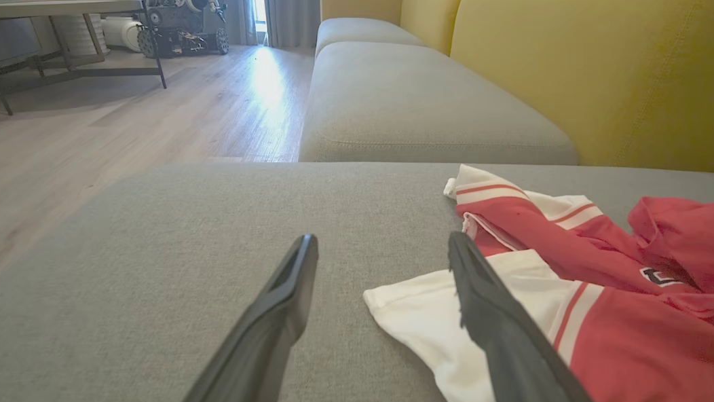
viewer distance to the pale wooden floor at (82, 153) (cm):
127.9
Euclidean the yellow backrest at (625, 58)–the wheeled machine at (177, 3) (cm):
328.7
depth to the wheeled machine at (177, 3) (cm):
283.5
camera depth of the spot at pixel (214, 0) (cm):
288.0
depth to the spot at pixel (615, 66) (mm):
602
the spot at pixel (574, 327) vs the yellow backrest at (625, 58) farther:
yellow backrest at (625, 58)
